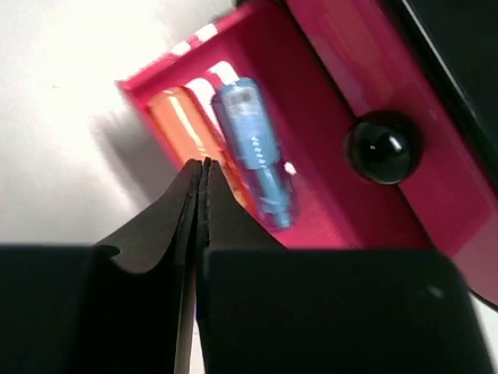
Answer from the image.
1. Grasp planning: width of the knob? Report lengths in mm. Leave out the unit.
28
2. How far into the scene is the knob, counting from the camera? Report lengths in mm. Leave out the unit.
171
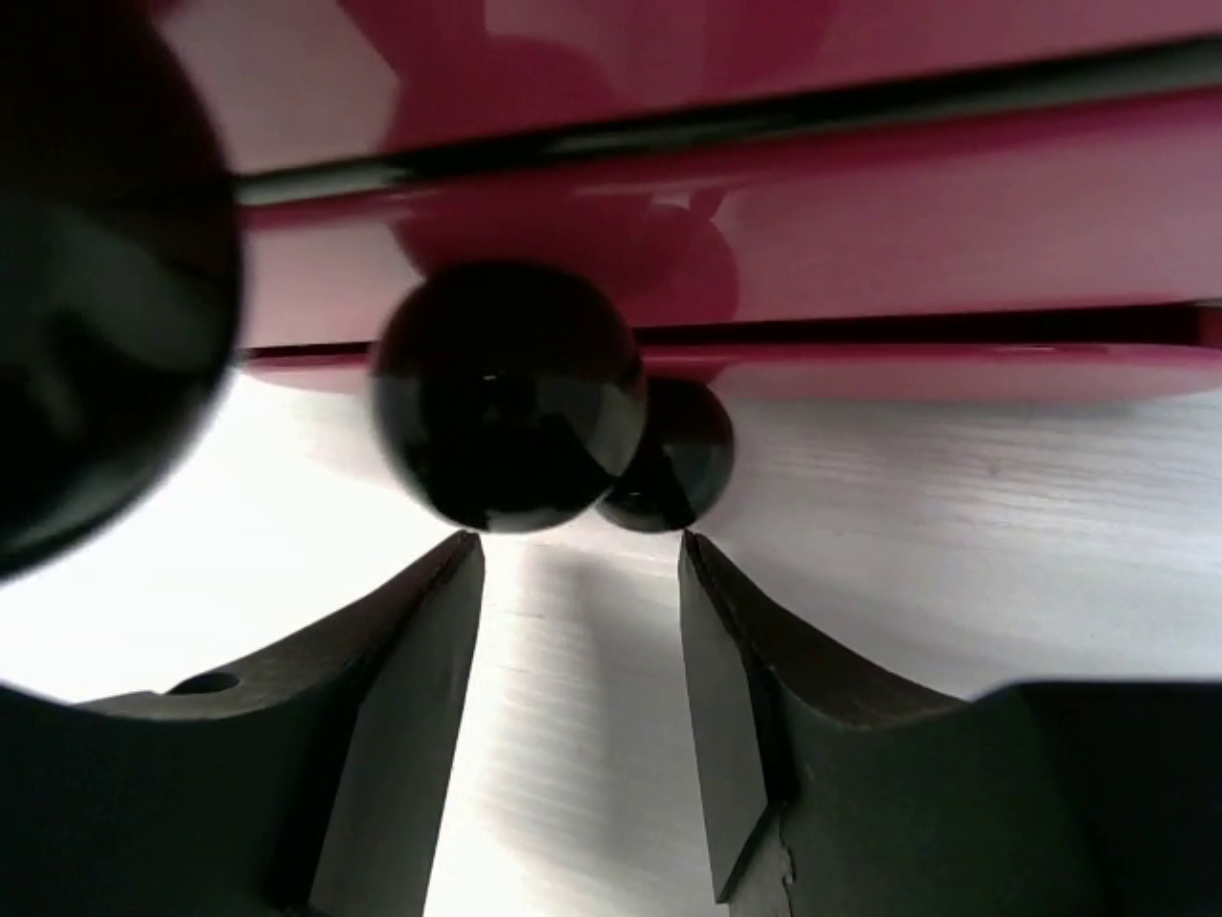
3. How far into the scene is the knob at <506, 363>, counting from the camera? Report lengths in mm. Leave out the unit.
72
